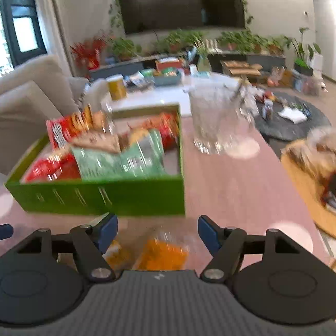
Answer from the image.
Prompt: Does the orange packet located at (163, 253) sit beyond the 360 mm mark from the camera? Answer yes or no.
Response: No.

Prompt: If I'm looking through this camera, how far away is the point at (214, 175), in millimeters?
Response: I'd say 287 mm.

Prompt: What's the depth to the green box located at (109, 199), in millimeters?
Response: Approximately 217 mm.

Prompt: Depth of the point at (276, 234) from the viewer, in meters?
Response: I'd estimate 0.078 m.

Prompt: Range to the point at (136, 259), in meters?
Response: 0.198 m or so.

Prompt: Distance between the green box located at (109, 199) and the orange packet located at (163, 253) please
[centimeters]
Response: I'd say 9.2 cm.

